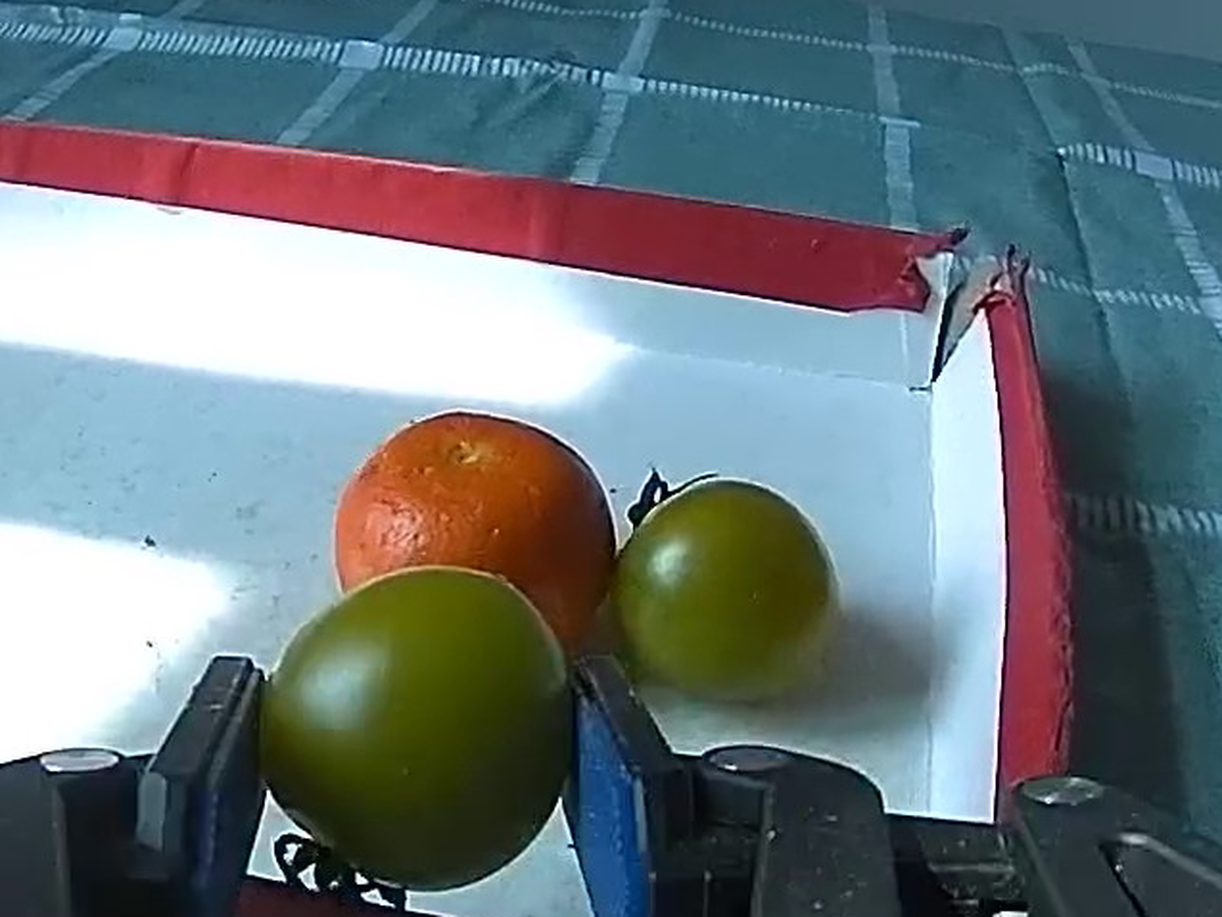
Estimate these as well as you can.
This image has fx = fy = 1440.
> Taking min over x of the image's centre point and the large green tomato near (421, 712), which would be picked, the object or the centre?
the object
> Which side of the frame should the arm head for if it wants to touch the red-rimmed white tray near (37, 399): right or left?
left
